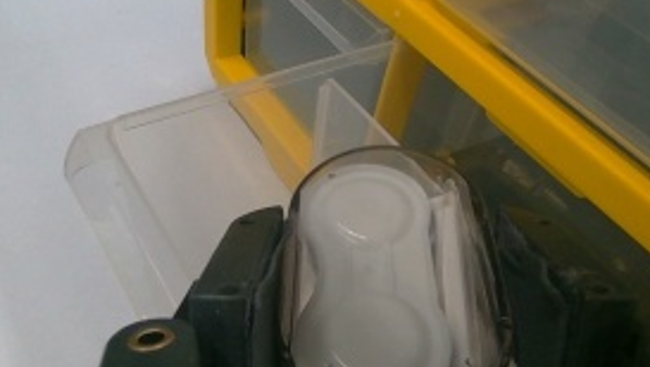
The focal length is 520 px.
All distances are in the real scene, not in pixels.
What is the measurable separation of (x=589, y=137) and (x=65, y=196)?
0.715 ft

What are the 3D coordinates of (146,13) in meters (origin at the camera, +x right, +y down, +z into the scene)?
(-0.119, -0.113, 0.358)

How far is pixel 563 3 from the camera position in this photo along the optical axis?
126 mm

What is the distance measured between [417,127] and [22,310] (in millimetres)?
166

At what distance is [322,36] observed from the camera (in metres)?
0.215

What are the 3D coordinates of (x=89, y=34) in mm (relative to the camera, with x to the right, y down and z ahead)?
(-145, -92, 331)

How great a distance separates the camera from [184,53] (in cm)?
33.3

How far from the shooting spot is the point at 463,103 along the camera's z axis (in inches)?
6.54

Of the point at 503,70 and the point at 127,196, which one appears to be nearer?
the point at 127,196

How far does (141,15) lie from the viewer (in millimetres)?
356

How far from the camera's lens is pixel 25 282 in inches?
8.23

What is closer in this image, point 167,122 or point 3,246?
point 167,122

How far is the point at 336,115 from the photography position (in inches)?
6.51

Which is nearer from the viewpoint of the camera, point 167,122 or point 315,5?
point 167,122

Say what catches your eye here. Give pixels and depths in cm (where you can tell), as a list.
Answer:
- clear plastic capsule (391, 296)
- open drawer (189, 179): 25.9 cm

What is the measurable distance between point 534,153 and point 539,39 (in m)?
0.031

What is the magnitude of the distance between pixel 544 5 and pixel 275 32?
0.150m

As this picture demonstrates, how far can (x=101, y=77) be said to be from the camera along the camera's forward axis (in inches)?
11.97
